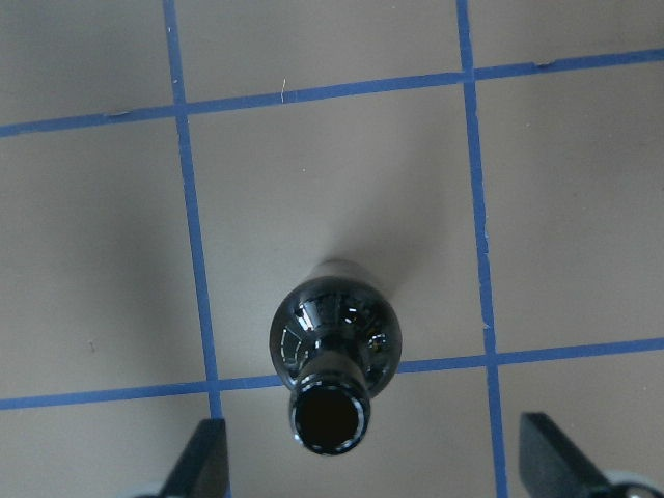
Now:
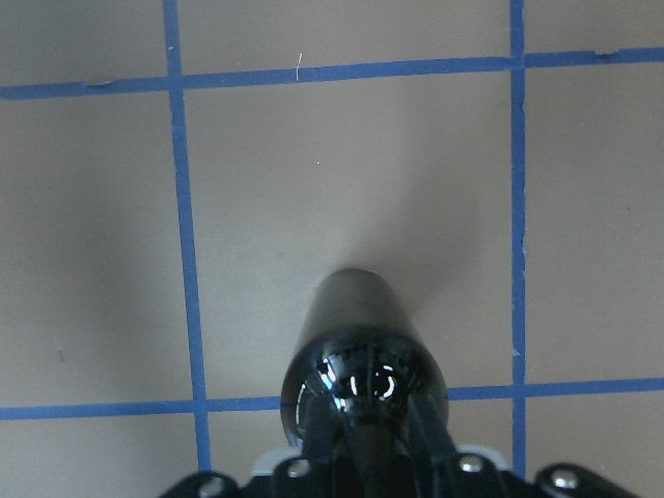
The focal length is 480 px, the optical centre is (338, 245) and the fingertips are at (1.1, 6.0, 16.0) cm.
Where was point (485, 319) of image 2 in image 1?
[456, 297]
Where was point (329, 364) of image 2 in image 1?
[304, 309]
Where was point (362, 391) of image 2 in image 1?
[330, 323]
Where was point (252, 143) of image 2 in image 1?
[247, 157]
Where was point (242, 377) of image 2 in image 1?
[248, 358]
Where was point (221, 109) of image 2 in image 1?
[220, 129]
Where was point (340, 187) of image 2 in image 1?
[323, 189]
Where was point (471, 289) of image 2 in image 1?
[442, 272]
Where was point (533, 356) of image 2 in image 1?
[501, 328]
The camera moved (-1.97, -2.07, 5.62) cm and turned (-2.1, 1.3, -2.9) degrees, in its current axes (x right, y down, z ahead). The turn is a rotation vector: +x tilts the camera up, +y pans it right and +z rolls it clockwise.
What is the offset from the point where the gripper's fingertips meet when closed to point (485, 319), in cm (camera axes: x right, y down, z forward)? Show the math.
In image 1: (456, 297)
Lens distortion: small
Corrected for the turn = (456, 297) rotated by (2.1, -1.3, 2.9) degrees = (442, 285)
Parallax in x = 442 - 485 = -43 px
Pixels from centre = 442 - 338 = 104 px
Depth = (focal length * move right - pixels from centre * move ahead) / parallax = (480 * (-1.97) - 104 * 5.62) / (-43) = (-945.6 - 584.48) / (-43) = -1530.08 / (-43) = 35.6 cm
Right of the camera = (x - centre x) * depth / focal length = (485 - 338) * 35.6 / 480 = 10.9 cm
Down from the camera = (y - centre y) * depth / focal length = (319 - 245) * 35.6 / 480 = 5.5 cm
From the fingertips = (right, down, depth) - fingertips = (10.9, 5.5, 35.6) - (1.1, 6.0, 16.0) = (9.8, -0.5, 19.6) cm
Would the fingertips close on that exact spot? no
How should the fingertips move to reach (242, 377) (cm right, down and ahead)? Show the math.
In image 1: (248, 358)
Lens distortion: small
Corrected for the turn = (248, 358) rotated by (2.1, -1.3, 2.9) degrees = (232, 335)
Parallax in y = 335 - 377 = -42 px
Pixels from centre = 335 - 245 = 90 px
Depth = (focal length * move down - pixels from centre * move ahead) / parallax = (480 * (-2.07) - 90 * 5.62) / (-42) = (-993.6 - 505.8) / (-42) = -1499.4 / (-42) = 35.7 cm
Right of the camera = (x - centre x) * depth / focal length = (242 - 338) * 35.7 / 480 = -7.1 cm
Down from the camera = (y - centre y) * depth / focal length = (377 - 245) * 35.7 / 480 = 9.8 cm
From the fingertips = (right, down, depth) - fingertips = (-7.1, 9.8, 35.7) - (1.1, 6.0, 16.0) = (-8.2, 3.8, 19.7) cm
Would the fingertips close on that exact spot? no
